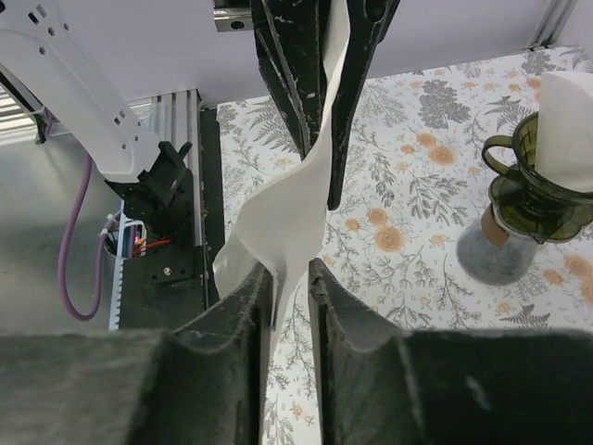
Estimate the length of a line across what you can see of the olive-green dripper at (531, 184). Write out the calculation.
True size ≈ 12.3 cm
Edge pixels: (497, 135), (570, 238)
Size in pixels = √((570 − 497)² + (238 − 135)²) = 126 px
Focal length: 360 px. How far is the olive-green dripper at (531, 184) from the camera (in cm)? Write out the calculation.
Distance from the camera = focal length × true size / size in pixels = 360 × 12.3 / 126 = 35.1 cm
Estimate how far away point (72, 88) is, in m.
0.321
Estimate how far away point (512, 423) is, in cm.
2.9
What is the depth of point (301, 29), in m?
0.115
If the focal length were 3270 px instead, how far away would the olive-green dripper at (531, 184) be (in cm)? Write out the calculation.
Distance from the camera = focal length × true size / size in pixels = 3270 × 12.3 / 126 = 319.2 cm
